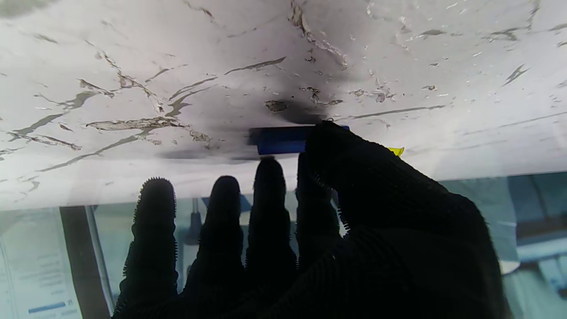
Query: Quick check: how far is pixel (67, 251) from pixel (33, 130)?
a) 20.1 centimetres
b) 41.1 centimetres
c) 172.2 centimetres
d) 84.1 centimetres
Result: b) 41.1 centimetres
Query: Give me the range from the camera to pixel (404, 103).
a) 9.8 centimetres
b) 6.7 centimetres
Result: a) 9.8 centimetres
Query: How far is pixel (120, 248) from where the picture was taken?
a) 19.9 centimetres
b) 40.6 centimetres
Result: b) 40.6 centimetres
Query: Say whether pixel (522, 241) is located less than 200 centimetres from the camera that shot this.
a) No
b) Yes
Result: b) Yes
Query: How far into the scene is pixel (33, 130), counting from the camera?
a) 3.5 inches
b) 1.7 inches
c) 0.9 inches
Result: a) 3.5 inches
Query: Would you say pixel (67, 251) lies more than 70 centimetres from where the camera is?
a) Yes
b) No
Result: b) No
